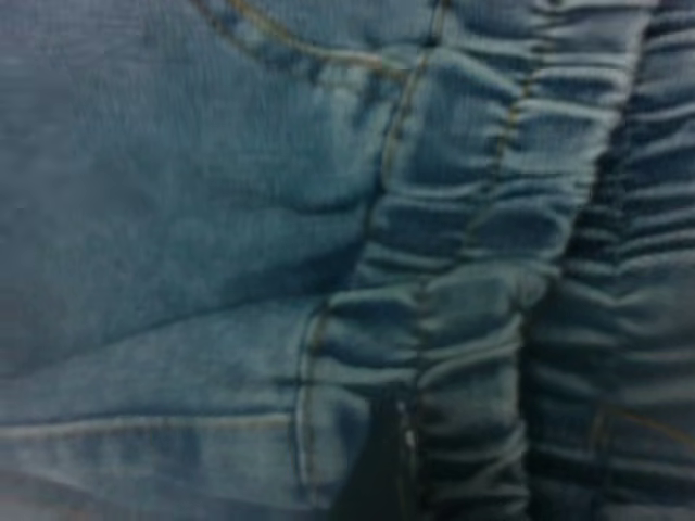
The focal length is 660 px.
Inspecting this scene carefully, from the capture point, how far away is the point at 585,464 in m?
0.10

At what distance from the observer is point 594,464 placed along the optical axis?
0.320ft
